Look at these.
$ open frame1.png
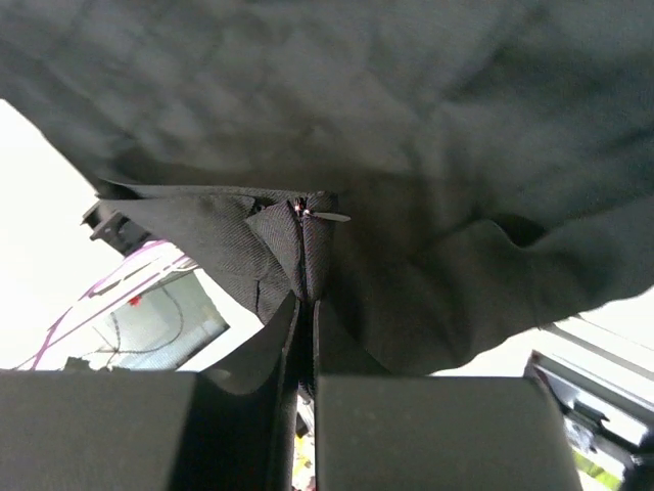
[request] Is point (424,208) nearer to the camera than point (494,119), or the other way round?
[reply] Point (494,119)
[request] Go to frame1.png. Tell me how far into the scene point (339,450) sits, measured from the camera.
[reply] Approximately 3.1 cm
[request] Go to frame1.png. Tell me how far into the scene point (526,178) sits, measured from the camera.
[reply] Approximately 17.9 cm
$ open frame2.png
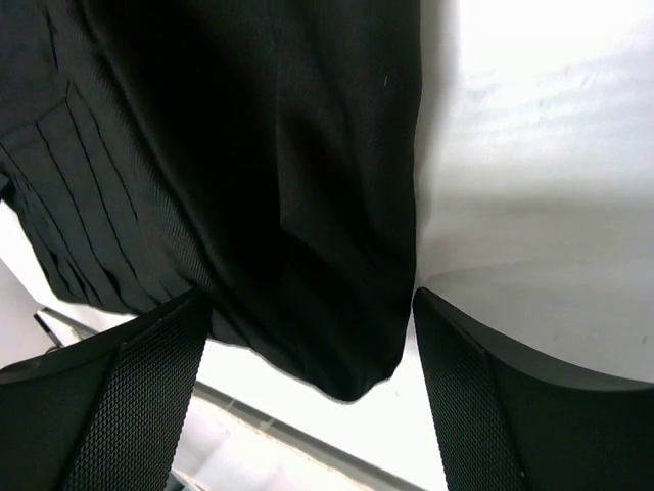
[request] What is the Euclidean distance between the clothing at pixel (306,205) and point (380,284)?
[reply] Approximately 3.7 cm
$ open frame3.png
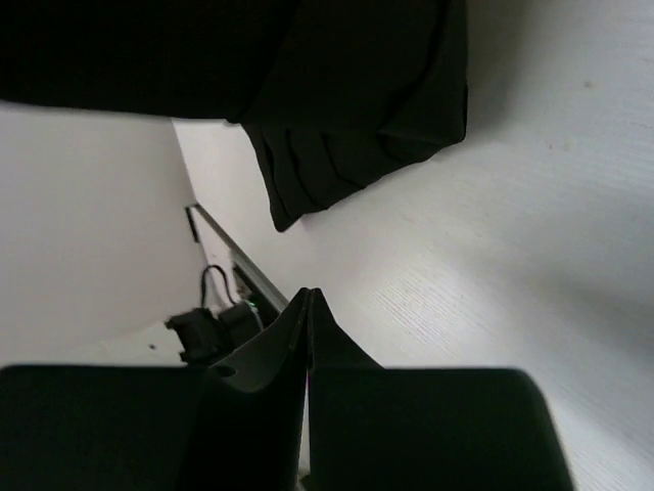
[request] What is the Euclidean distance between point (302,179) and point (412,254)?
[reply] Approximately 10.1 cm
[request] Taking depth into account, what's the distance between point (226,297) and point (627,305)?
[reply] Approximately 72.1 cm
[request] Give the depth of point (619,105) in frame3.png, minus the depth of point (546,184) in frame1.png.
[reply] -5.5 cm
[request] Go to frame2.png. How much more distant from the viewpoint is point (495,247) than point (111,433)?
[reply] Approximately 3.9 cm
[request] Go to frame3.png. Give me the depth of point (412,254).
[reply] Approximately 24.1 cm
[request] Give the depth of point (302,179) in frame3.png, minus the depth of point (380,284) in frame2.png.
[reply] 15.5 cm
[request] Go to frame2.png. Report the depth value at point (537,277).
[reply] Approximately 12.2 cm
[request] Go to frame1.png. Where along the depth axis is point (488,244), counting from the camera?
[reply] Approximately 19.5 cm
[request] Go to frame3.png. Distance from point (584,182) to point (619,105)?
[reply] Approximately 2.7 cm
